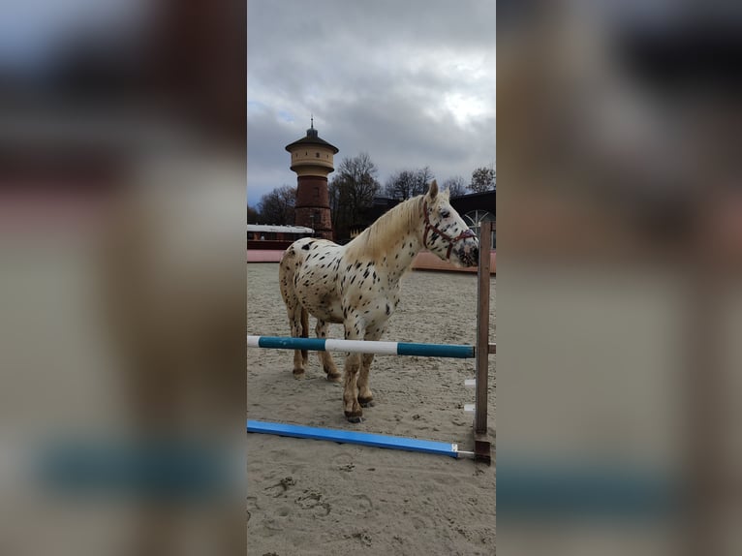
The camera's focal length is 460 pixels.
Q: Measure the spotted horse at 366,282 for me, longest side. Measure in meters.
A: 2.10 meters
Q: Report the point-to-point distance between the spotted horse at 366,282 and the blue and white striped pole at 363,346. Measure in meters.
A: 0.68 meters
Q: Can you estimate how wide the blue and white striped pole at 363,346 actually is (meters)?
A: 0.09 meters
